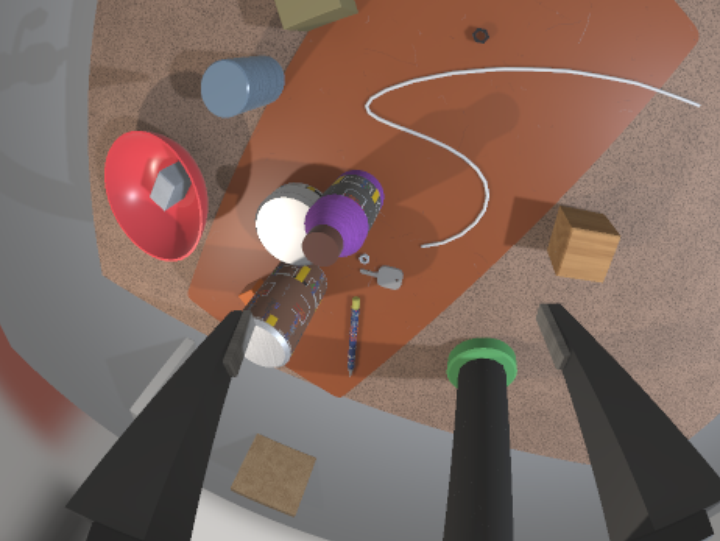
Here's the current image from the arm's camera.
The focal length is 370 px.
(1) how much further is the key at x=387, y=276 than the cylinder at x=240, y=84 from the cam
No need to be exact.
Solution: 15 centimeters
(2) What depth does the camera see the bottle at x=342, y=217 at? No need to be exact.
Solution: 29 centimeters
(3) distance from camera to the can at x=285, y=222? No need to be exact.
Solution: 37 centimeters
